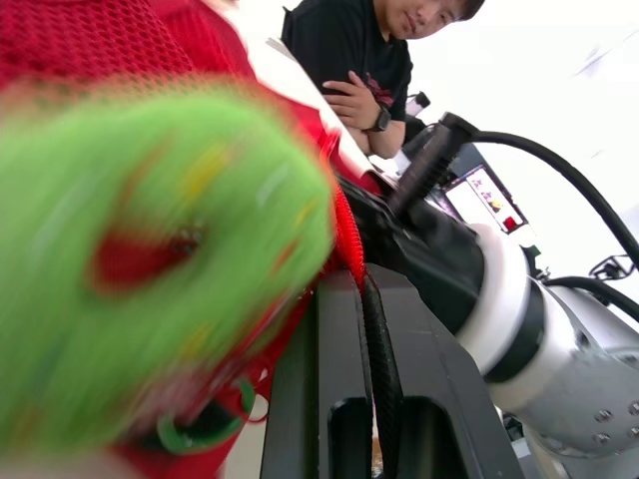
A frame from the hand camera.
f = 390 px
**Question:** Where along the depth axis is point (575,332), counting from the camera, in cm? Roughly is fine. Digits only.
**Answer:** 15

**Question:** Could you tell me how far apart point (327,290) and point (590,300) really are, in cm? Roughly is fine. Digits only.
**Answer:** 15

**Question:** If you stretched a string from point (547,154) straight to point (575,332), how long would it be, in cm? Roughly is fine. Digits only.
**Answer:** 7

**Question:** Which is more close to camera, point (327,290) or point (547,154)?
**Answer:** point (327,290)

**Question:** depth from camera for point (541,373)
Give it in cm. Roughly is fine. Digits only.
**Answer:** 14

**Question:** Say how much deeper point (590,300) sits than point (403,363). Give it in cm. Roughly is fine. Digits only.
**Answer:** 11

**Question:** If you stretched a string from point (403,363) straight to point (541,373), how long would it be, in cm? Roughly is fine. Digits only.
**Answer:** 11

